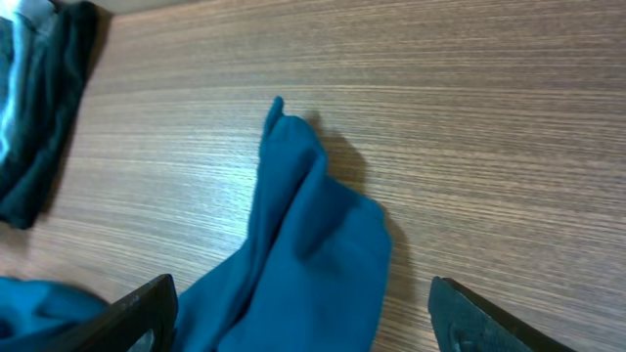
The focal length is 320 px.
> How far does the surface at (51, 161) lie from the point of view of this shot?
About 34.5 cm
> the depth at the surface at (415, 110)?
About 20.4 cm
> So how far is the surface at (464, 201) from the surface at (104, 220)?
About 31.1 cm
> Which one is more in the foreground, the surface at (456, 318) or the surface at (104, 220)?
The surface at (456, 318)
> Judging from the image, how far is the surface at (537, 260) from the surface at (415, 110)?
About 10.7 cm
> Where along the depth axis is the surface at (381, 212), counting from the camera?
About 19.6 cm
